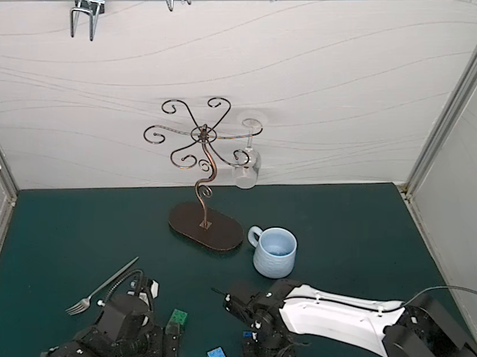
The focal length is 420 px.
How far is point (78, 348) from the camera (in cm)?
61.8
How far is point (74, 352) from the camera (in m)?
0.606
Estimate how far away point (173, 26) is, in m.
0.901
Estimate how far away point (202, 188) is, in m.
1.041
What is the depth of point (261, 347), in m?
0.762
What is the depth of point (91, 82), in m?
1.010
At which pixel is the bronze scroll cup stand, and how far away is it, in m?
(198, 226), 1.130 m
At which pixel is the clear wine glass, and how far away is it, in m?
(244, 166), 1.005 m
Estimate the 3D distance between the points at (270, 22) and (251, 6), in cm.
5.1
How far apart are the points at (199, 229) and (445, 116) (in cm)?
69.2
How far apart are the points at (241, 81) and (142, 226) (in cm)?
45.7
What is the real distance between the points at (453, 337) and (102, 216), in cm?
87.8
